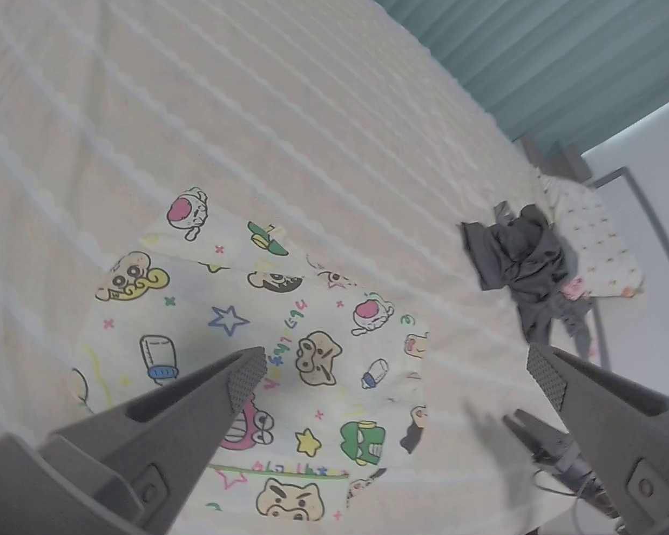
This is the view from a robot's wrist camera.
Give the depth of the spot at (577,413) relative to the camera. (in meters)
About 0.057 m
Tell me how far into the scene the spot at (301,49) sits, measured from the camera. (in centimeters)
About 42.9 cm
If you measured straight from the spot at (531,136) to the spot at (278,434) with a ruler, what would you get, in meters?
About 1.928 m
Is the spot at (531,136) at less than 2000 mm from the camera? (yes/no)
Yes
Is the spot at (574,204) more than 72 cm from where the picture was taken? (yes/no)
Yes
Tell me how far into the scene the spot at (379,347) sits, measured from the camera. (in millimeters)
About 278 mm
